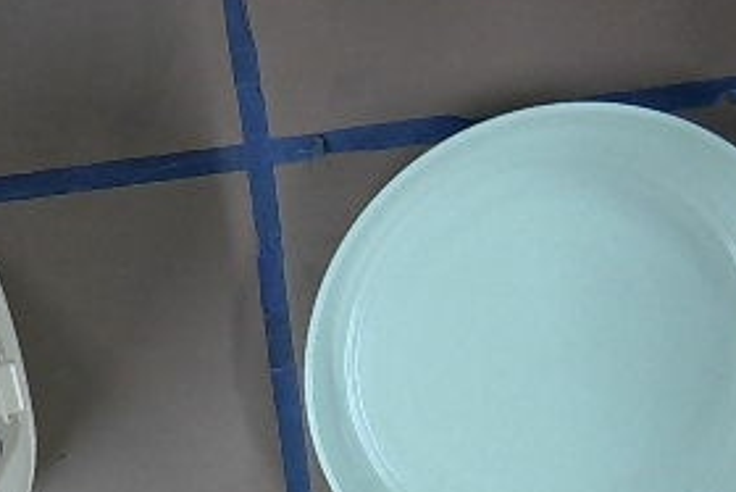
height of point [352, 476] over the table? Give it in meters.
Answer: 0.018
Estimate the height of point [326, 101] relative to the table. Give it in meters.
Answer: 0.000
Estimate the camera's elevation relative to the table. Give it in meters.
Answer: 0.476
